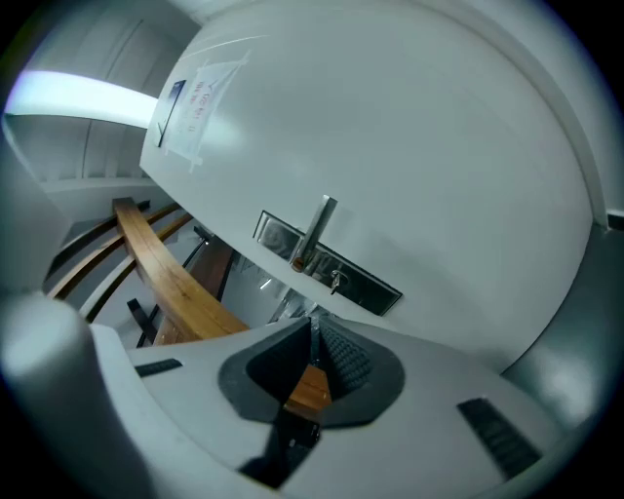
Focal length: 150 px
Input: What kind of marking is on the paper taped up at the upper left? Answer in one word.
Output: Writing
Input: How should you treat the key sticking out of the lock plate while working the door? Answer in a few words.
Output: Avoid bumping or bending it.
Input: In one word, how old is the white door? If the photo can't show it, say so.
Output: Unknown
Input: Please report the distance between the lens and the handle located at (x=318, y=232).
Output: 212 mm
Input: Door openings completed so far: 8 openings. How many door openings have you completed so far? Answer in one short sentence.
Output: I have completed 8 openings so far.
